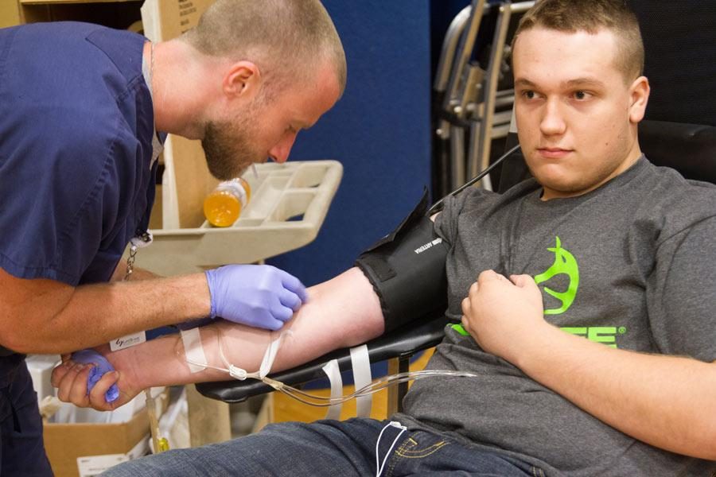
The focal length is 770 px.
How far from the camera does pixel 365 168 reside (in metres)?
2.63

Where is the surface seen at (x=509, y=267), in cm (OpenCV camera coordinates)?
(26, 5, 132)

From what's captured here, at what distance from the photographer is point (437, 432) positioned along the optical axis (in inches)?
47.8

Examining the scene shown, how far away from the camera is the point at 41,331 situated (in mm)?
1121

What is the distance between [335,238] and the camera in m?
2.70

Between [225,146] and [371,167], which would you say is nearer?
[225,146]

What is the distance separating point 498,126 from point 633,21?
5.47 ft

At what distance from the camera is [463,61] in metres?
2.74

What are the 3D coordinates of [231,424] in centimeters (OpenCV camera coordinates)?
(-38, 56, 229)

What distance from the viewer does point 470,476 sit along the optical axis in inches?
42.8

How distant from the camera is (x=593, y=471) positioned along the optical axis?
1084 millimetres

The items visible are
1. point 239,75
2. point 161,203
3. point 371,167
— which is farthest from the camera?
point 371,167

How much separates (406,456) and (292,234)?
60 cm

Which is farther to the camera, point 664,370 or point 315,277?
point 315,277

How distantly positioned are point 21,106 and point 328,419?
27.9 inches

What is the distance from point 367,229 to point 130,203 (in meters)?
1.53

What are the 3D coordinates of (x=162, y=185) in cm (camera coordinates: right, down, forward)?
(-45, -12, 178)

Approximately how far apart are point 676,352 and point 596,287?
16cm

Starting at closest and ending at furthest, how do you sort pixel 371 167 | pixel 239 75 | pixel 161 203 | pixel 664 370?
pixel 664 370 → pixel 239 75 → pixel 161 203 → pixel 371 167

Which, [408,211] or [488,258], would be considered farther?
[408,211]

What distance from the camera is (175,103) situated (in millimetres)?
1262

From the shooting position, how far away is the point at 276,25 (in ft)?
4.15

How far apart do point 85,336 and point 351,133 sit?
5.15ft
